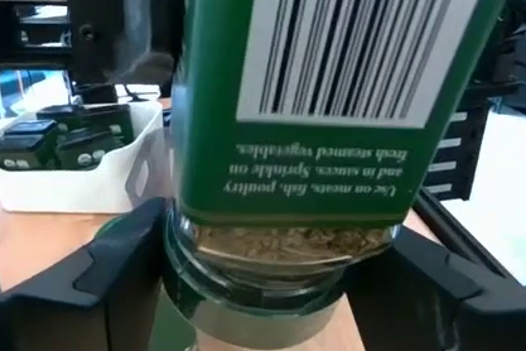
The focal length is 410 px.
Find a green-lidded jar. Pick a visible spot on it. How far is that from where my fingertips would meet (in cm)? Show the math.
Where the fingertips would meet: at (254, 217), depth ≈ 11.0 cm
Green-lidded jar: at (20, 153), depth ≈ 44.0 cm
Ahead = object depth − fingertip depth = 44.0 − 11.0 = 33.0 cm
Right of the fingertips ≈ -22.2 cm
Down from the fingertips ≈ -1.2 cm
Straight-line distance = √(ahead² + right² + down²) = √(33.0² + (-22.2)² + (-1.2)²) = 39.8 cm
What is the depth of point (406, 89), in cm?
6.1
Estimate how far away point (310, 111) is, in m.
0.062
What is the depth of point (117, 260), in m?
0.071
